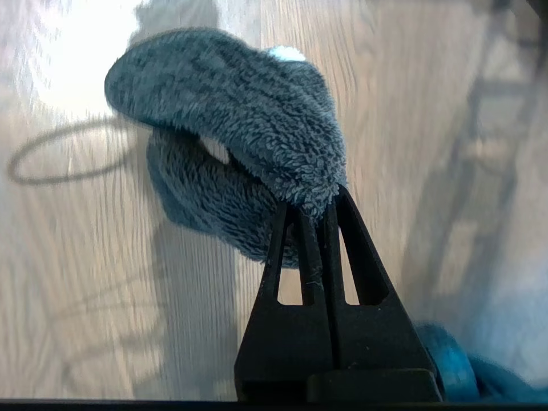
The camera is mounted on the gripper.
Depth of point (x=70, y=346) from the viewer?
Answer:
About 0.44 m from the camera.
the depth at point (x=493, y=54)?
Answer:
Maybe 0.44 m.
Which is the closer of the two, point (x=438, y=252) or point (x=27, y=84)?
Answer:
Point (x=27, y=84), I think.
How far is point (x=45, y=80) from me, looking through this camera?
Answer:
It's 0.33 m away.
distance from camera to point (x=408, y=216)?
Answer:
Roughly 0.51 m.
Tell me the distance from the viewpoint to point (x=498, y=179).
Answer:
0.53 m from the camera.
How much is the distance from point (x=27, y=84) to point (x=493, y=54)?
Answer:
Close to 0.49 m.
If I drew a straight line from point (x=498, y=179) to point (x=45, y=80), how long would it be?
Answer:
About 0.56 m, straight-line.
